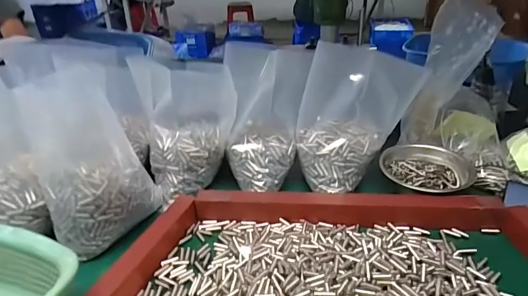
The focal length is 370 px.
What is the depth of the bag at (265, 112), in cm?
57.0
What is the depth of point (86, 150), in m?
0.422
